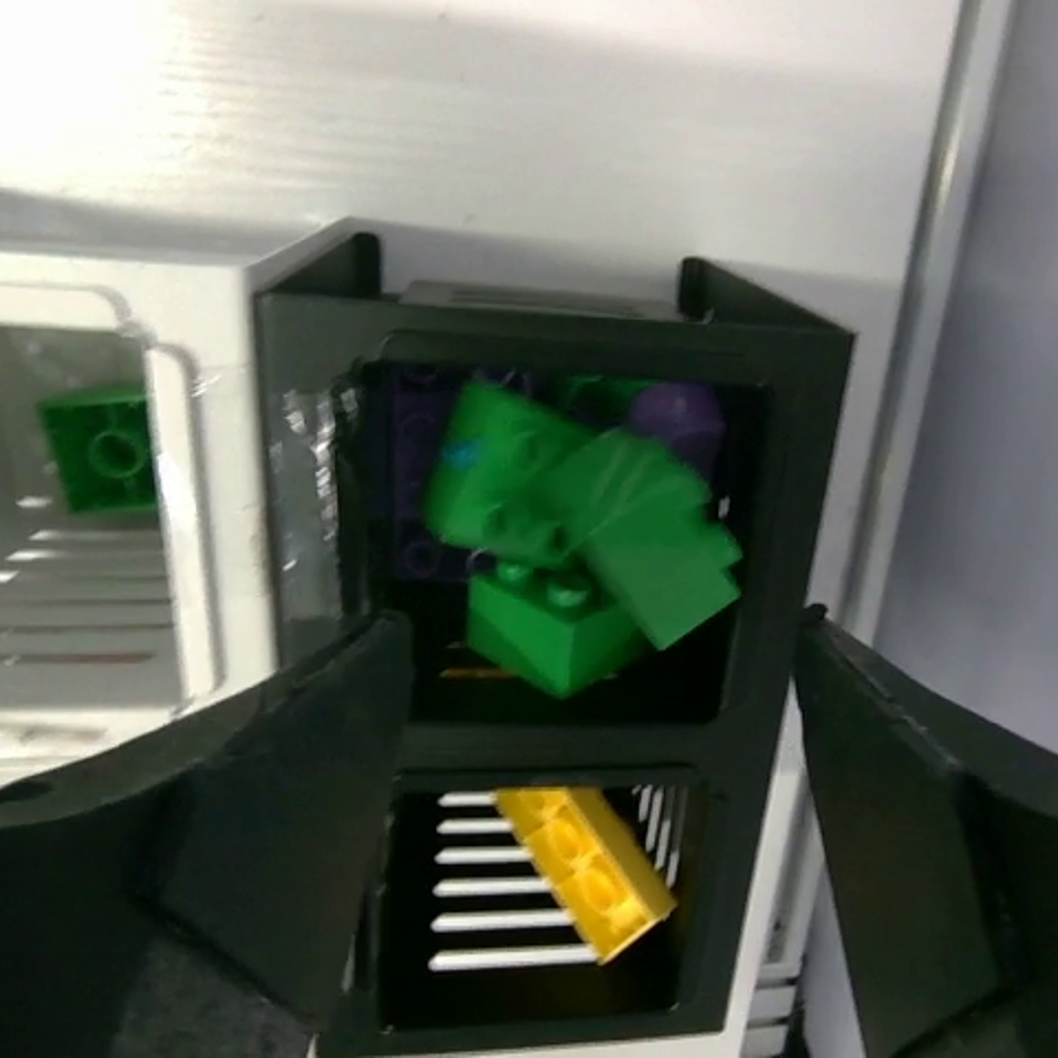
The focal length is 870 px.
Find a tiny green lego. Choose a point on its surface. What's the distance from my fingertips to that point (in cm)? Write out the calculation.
Where the fingertips would meet: pixel (599, 632), depth ≈ 14.9 cm
Tiny green lego: pixel (95, 428), depth ≈ 22.8 cm
Ahead = object depth − fingertip depth = 22.8 − 14.9 = 7.9 cm
Right of the fingertips ≈ -13.6 cm
Down from the fingertips ≈ -4.4 cm
Straight-line distance = √(ahead² + right² + down²) = √(7.9² + (-13.6)² + (-4.4)²) = 16.3 cm
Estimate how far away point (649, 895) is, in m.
0.224
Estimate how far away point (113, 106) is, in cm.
23.6
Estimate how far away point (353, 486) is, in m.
0.158
